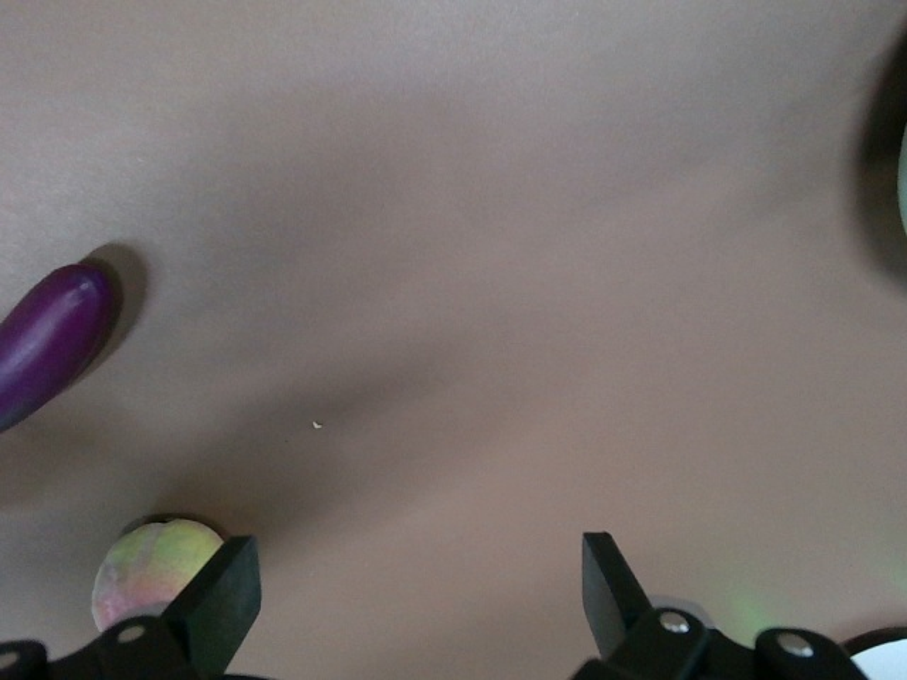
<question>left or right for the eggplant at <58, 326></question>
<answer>Left</answer>
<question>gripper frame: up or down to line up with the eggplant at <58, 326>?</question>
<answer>Up</answer>
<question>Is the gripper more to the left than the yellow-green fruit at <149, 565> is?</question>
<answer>No</answer>
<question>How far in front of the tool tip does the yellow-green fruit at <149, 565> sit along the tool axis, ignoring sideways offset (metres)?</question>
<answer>0.148 m</answer>
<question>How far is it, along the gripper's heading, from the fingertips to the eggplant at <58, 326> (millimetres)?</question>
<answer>106 mm</answer>
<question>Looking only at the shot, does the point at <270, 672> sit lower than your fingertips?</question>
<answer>Yes</answer>
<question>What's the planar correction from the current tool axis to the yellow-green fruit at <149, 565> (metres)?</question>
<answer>Left by 0.169 m and down by 0.090 m</answer>
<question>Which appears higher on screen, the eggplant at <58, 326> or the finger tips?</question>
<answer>The eggplant at <58, 326></answer>
